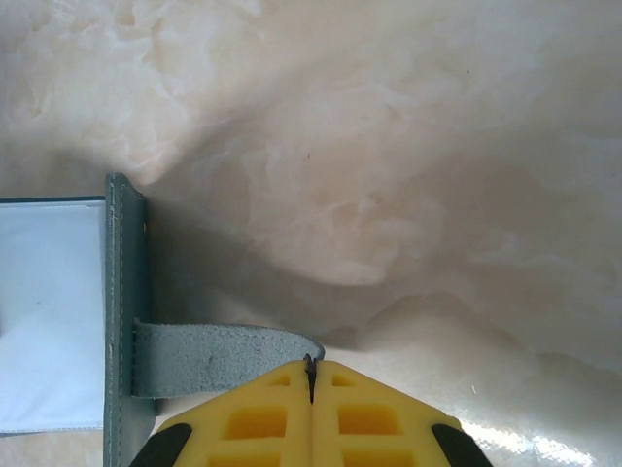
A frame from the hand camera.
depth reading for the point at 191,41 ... 0.15 metres
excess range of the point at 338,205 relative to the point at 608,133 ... 0.04 metres
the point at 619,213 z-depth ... 0.09 metres
